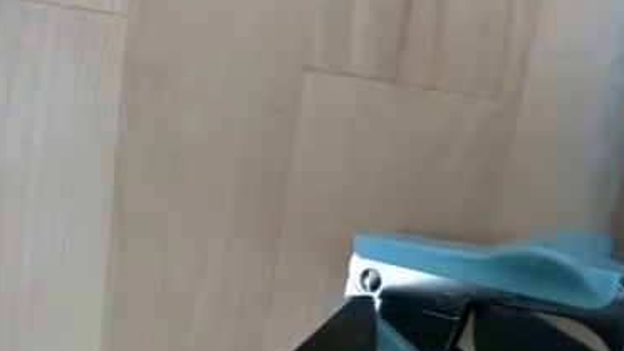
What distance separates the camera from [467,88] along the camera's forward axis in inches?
4.03

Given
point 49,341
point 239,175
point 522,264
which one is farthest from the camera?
point 49,341

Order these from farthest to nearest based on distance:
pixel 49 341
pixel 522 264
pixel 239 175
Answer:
pixel 49 341 > pixel 239 175 > pixel 522 264

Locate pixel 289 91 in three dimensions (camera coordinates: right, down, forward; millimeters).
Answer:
(-4, -17, 115)

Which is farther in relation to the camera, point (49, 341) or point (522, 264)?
point (49, 341)

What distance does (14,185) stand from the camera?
0.144 metres

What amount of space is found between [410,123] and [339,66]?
0.018m

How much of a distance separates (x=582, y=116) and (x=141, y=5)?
0.309 ft

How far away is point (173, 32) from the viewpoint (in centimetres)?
12.3

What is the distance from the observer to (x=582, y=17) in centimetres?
9.4

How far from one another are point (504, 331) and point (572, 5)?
0.192 feet

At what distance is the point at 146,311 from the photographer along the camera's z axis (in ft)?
0.441

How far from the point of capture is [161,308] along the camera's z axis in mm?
133

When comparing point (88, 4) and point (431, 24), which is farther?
point (88, 4)

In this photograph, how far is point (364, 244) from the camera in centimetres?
10.0

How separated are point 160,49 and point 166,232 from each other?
1.61 inches

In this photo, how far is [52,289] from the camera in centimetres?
14.4

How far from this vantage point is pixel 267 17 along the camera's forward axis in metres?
0.115

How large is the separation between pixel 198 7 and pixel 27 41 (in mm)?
46

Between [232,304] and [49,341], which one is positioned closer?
[232,304]

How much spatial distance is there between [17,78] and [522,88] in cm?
11.6

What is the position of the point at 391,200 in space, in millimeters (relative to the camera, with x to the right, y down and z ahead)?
(16, 5, 110)

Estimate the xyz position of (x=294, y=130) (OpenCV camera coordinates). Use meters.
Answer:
(-0.003, -0.009, 0.116)
